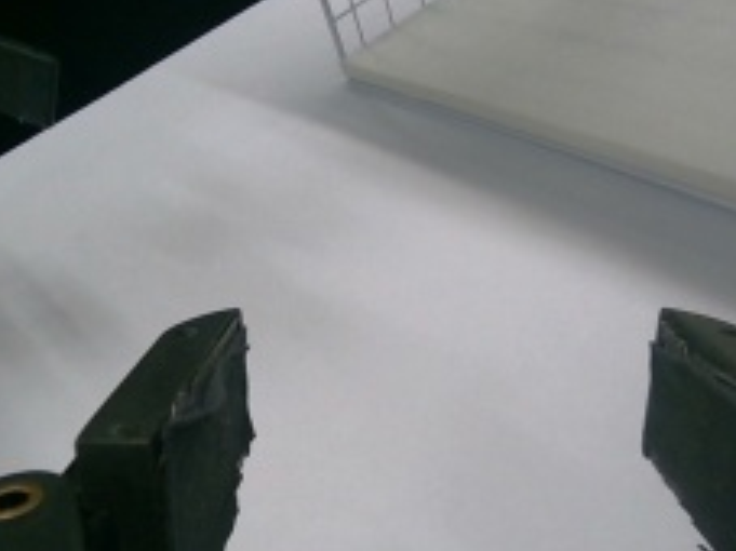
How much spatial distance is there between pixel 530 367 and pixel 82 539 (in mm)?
193

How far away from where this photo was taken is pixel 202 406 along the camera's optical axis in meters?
0.09

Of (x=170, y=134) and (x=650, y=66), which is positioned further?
(x=170, y=134)

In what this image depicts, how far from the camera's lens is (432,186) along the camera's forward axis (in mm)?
329

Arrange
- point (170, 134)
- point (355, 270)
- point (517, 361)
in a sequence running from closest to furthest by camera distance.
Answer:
point (517, 361) < point (355, 270) < point (170, 134)

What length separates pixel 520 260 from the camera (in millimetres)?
277

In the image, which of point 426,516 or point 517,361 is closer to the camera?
point 426,516

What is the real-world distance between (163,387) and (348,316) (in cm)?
20.0

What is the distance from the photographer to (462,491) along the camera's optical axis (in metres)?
0.21

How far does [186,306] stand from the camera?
31.7cm

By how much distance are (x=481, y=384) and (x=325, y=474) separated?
61 mm

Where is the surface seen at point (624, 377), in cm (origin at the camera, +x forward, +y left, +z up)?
(22.5, -8.3, -3.3)

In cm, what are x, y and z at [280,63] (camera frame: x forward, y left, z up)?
(46.8, 5.6, 13.7)

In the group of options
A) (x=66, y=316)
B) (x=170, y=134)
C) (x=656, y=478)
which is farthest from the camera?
(x=170, y=134)

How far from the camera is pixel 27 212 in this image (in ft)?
1.37

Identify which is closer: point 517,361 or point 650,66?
point 517,361

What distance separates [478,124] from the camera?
1.160ft

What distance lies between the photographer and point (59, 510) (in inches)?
2.69

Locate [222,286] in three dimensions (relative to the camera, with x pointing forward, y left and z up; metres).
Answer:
(0.320, 0.065, -0.006)

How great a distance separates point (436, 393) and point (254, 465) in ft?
0.22

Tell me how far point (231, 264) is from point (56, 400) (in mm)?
95

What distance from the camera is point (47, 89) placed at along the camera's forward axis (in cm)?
24.2

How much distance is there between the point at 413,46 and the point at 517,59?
0.227 feet
